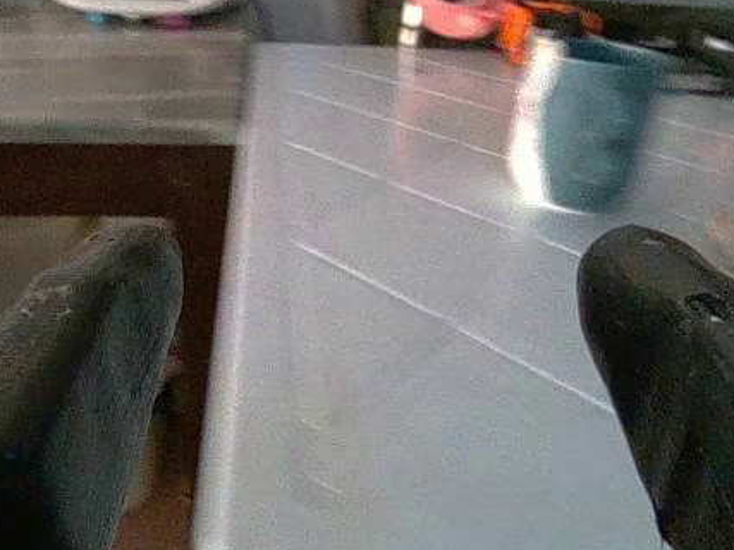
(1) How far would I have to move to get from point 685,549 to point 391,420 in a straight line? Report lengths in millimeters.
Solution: I get 180 millimeters.
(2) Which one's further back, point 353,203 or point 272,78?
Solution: Point 272,78 is further away.
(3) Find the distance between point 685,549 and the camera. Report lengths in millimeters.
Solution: Depth: 78 millimeters.
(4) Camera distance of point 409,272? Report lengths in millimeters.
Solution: Somewhere near 353 millimeters.
